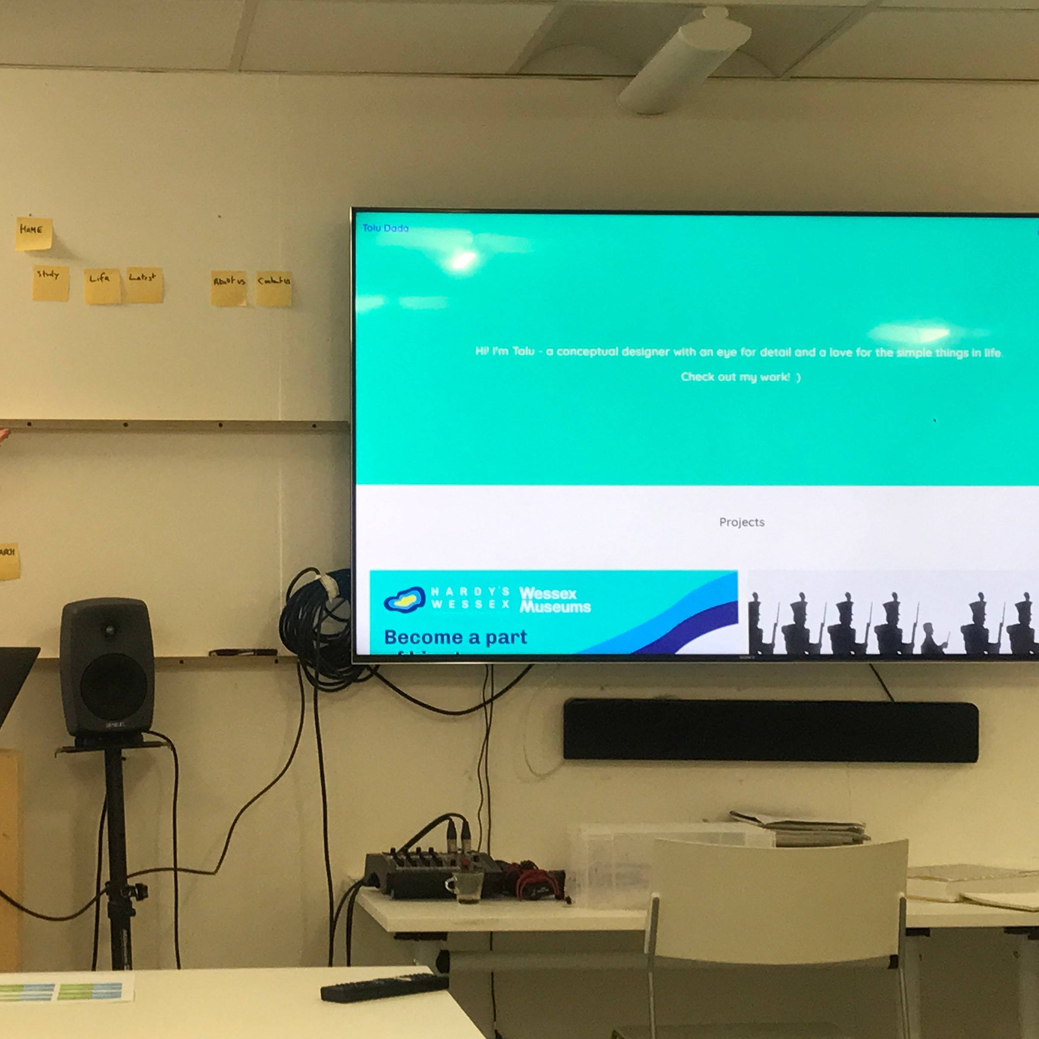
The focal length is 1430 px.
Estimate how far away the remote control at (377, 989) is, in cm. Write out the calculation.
Edges: (321, 996), (449, 979)
True size parallel to the image plane ≈ 19.1 cm
Apparent size = sqrt((449 - 321)^2 + (996 - 979)^2) = 129 px
Depth = focal length * true size / apparent size = 1430 * 19.1 / 129 = 211.7 cm
